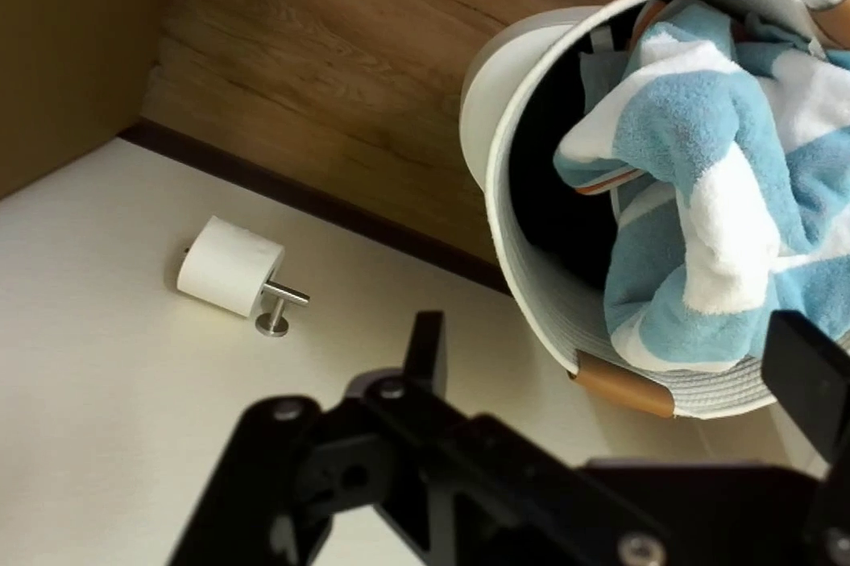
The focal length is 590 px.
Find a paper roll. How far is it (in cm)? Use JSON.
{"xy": [232, 261], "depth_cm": 82.9}
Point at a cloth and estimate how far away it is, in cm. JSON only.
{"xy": [740, 136], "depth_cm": 42.3}
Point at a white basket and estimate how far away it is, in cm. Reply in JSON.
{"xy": [561, 305], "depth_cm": 65.7}
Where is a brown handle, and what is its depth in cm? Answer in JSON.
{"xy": [608, 379], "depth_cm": 57.7}
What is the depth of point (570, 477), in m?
0.084
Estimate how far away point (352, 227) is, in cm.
128.4
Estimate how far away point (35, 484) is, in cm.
58.7
